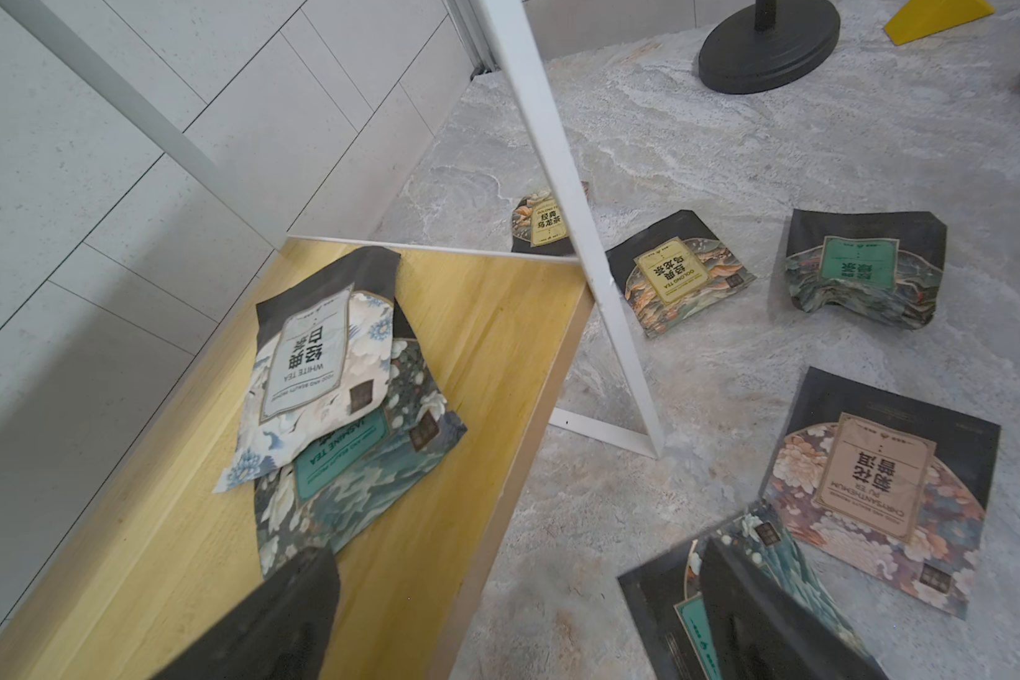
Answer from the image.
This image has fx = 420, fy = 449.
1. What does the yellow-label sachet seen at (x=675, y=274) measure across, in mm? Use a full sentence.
For the yellow-label sachet seen at (x=675, y=274), the width is 37 mm.
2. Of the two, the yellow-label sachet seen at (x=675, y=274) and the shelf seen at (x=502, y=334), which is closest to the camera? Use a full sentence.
Looking at the yellow-label sachet seen at (x=675, y=274) and the shelf seen at (x=502, y=334), what sits nearer the lens is the shelf.
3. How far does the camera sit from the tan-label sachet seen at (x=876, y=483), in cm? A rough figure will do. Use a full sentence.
The distance from the camera to the tan-label sachet seen at (x=876, y=483) is 20 cm.
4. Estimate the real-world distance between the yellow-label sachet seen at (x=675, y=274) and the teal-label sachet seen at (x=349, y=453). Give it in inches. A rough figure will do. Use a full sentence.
Taking depth into account, the yellow-label sachet seen at (x=675, y=274) and the teal-label sachet seen at (x=349, y=453) are 10 in apart.
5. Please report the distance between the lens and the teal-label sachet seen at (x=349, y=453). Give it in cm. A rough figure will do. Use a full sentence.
Measured from the camera, the teal-label sachet seen at (x=349, y=453) is 13 cm away.
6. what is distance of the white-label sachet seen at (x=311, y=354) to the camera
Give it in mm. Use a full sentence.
Measured from the camera, the white-label sachet seen at (x=311, y=354) is 157 mm away.
